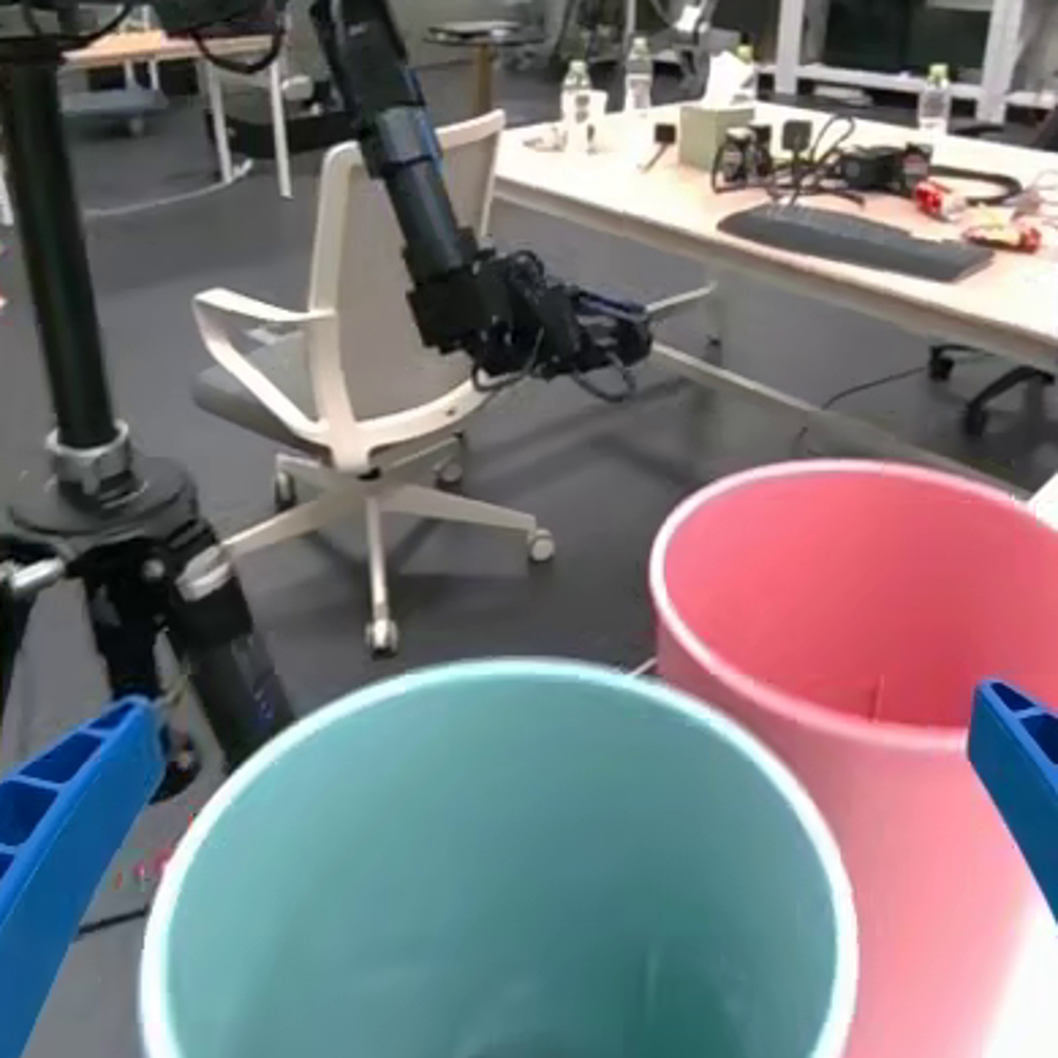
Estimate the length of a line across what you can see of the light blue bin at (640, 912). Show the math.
True span ≈ 15.6 cm
Edges: (142, 972), (852, 972)
Span in pixels = 852 - 142 = 710 px
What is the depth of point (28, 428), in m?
2.832
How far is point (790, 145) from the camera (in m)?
2.330
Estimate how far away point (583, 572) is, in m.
2.236
